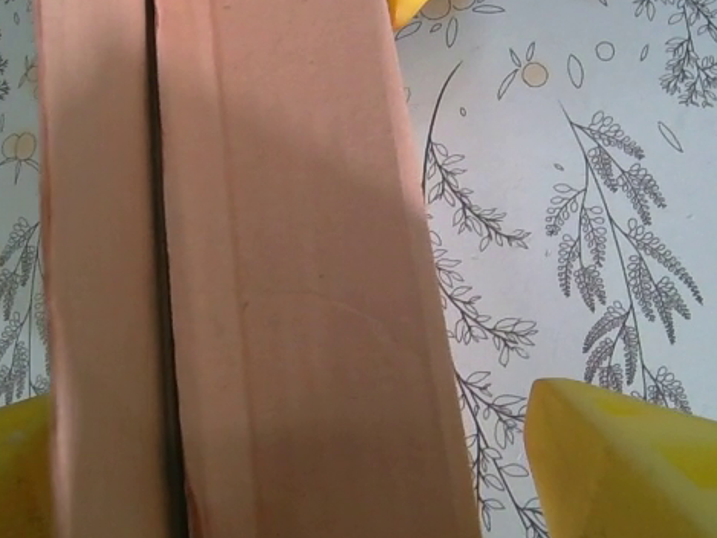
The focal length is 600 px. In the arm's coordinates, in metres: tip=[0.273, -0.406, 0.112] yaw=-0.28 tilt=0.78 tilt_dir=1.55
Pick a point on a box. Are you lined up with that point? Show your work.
Box: pixel (251, 214)
Where the gripper would land, going straight down: (311, 416)
Error right in the image ≈ -0.002 m
Error up in the image ≈ 0.026 m
Image right, in the arm's axes = (cos(yaw), sin(yaw)) = (cos(-0.28), sin(-0.28)) = (0.961, -0.276)
Image up, in the arm's axes = (-sin(yaw), cos(yaw)) = (0.276, 0.961)
Move = error right × image right + error up × image up = -0.002 × (0.961, -0.276) + 0.026 × (0.276, 0.961) = (0.005, 0.026) m
New position = tip + move = (0.273, -0.406) + (0.005, 0.026) = (0.278, -0.380) m
Length of the move = √(0.005² + 0.026²) = 0.026 m
Lined up (within 0.02 m)? 0.026 ≥ 0.02, so no
